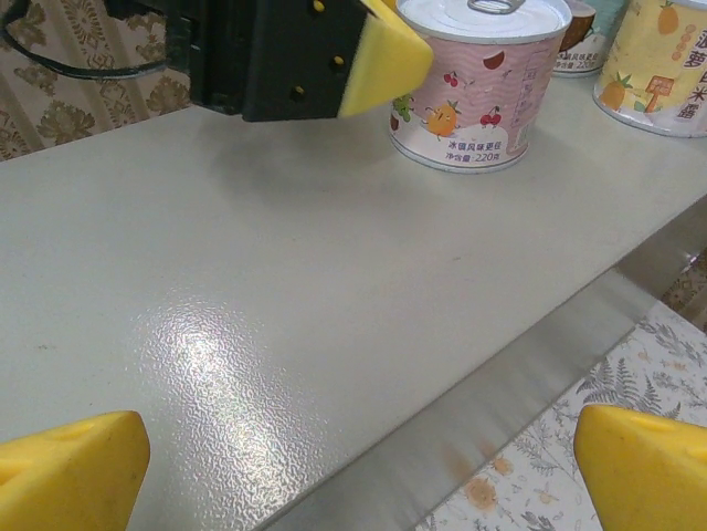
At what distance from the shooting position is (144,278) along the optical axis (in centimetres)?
15.9

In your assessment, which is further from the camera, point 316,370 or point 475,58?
point 475,58

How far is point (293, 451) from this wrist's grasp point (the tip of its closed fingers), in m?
0.04

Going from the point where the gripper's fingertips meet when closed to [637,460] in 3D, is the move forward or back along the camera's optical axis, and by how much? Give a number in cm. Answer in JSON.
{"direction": "back", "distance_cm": 1.8}

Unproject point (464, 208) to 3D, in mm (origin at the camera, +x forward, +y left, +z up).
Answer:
(190, -47, 25)

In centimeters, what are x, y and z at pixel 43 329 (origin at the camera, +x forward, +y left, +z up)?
(14.3, 10.5, -2.1)

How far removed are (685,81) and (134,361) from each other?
27.6cm

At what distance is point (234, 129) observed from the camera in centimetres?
22.9

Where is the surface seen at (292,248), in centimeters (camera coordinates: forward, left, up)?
(17.1, 2.6, 0.7)

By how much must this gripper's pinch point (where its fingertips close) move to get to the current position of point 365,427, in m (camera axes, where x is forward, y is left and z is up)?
(0.030, -0.001, -0.011)

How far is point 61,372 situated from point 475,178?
7.13 inches

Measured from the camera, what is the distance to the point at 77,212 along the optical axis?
0.597 ft

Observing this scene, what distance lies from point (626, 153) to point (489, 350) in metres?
0.15

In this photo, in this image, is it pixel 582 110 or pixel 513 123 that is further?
pixel 582 110

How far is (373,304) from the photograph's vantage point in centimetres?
15.4

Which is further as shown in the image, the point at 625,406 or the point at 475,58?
the point at 625,406

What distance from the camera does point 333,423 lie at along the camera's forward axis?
124mm

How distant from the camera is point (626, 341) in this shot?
554 mm

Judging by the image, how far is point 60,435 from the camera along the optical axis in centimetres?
7.8

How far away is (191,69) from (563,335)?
196 millimetres

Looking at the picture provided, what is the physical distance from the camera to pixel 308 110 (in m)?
0.16

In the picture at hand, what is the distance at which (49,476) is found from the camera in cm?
6.6

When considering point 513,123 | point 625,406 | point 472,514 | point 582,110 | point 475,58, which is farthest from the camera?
point 625,406

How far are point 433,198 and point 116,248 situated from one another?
0.13m

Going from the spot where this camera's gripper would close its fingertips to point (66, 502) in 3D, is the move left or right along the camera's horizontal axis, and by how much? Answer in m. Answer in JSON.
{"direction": "left", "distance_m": 0.048}

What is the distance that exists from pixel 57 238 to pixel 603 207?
0.23 metres

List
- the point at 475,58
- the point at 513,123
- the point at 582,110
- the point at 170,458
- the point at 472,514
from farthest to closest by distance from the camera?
the point at 472,514 → the point at 582,110 → the point at 513,123 → the point at 475,58 → the point at 170,458
